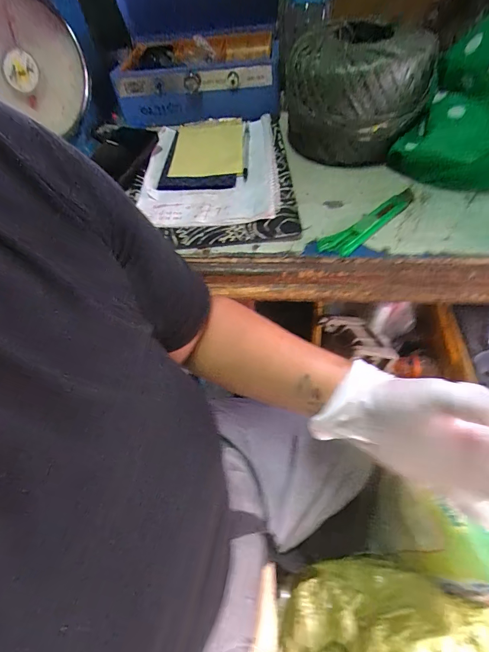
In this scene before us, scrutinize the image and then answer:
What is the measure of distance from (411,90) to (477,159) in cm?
11.0

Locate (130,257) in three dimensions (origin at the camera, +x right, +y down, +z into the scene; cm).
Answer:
(-7.1, -4.3, 21.6)

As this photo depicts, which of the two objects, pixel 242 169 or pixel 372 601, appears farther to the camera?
pixel 372 601

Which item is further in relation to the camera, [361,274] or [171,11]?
[171,11]

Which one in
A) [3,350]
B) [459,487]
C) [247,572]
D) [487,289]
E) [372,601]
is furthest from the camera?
[372,601]

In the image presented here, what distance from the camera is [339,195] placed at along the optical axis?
0.44 metres

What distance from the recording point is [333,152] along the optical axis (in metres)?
0.49

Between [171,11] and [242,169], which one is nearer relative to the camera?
[242,169]

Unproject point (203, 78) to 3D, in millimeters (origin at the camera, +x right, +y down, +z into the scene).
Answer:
(-64, -389, 541)

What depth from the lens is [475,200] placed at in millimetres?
418

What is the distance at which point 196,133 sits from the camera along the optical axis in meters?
0.53

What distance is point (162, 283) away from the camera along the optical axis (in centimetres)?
25.4

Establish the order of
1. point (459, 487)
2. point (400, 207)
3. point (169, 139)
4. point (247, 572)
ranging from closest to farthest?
point (459, 487) → point (247, 572) → point (400, 207) → point (169, 139)

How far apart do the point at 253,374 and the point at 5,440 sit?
8.06 inches

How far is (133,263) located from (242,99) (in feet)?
1.51

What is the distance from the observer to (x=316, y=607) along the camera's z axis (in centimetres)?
56.0

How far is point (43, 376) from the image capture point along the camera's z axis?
0.16 meters

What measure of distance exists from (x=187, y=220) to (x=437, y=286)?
30.1cm

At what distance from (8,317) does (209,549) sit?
234 mm

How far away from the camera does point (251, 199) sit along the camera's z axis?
436 mm

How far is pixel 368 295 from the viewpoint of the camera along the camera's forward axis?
0.39 m

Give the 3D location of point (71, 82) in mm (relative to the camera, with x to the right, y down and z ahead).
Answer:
(-265, -373, 528)

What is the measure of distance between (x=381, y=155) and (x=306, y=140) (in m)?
0.11
